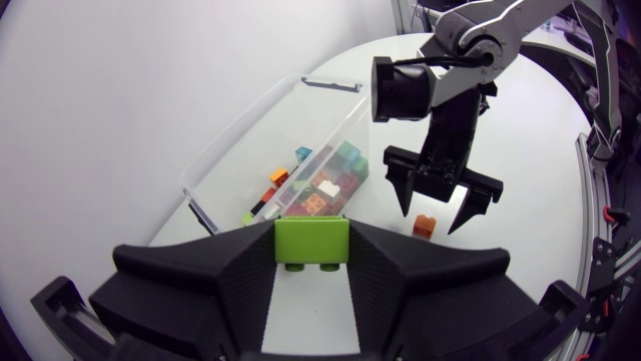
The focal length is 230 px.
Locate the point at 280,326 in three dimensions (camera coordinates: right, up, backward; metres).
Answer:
(-0.046, -0.250, -0.282)

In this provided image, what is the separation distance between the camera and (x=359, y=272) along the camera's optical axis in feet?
0.246

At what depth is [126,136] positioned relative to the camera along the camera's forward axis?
0.396 m

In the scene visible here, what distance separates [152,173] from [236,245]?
0.560m

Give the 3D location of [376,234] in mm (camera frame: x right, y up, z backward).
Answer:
(22, -24, -74)

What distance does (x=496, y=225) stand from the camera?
0.266 m

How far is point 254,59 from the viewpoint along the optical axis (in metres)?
0.609

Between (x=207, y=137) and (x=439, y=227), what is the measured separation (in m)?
0.580

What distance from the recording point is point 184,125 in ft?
1.680

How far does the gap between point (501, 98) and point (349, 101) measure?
0.446 metres

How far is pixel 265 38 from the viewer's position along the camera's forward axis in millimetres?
609

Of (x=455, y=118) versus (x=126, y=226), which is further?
(x=126, y=226)

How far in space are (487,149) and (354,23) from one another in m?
0.842

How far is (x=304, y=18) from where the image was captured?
0.691m

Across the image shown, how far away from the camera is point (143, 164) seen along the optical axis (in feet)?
1.471

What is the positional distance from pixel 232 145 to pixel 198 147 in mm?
269

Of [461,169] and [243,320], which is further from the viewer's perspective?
[461,169]

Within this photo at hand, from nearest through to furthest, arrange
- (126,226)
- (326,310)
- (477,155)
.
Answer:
(326,310), (477,155), (126,226)

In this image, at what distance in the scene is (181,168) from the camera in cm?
53.8

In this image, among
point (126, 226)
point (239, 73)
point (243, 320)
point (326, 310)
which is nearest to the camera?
point (243, 320)

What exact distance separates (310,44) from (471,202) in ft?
2.444

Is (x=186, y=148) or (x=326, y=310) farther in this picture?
(x=186, y=148)

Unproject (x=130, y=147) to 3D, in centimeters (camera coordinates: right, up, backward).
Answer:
(-42.5, 3.7, -41.2)
